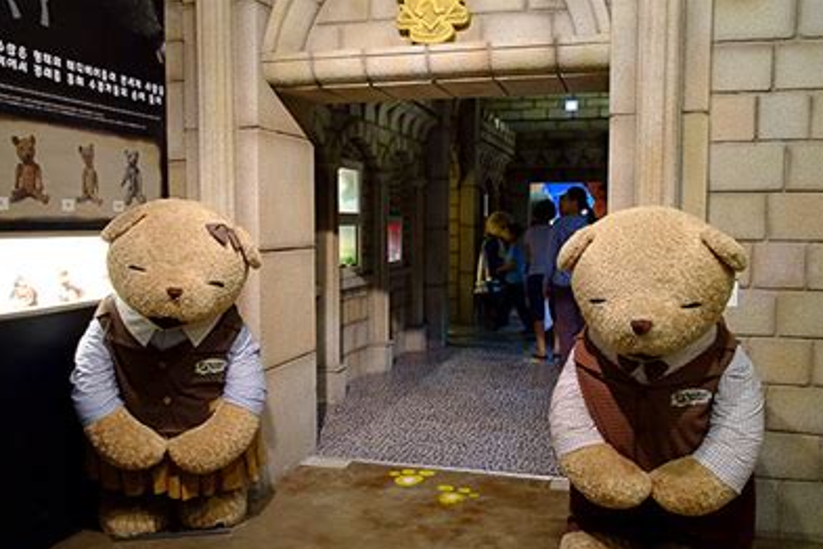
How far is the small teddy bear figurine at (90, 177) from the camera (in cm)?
331.4
